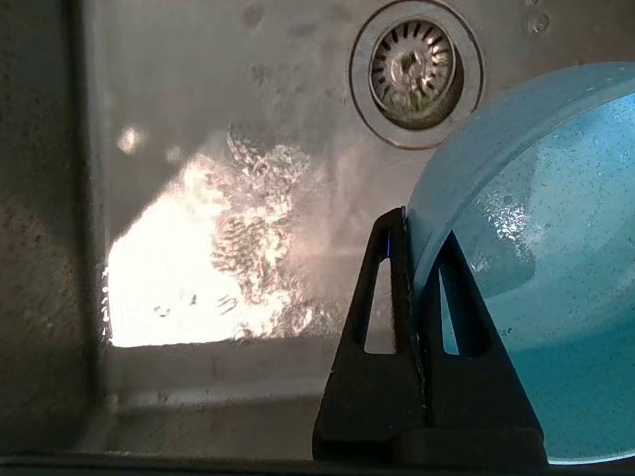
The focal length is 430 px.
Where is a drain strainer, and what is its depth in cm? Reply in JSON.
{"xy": [417, 73], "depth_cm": 33.7}
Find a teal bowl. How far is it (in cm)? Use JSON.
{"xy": [602, 186], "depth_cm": 14.8}
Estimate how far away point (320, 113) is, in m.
0.321
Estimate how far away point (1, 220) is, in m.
0.185
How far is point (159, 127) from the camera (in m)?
0.288
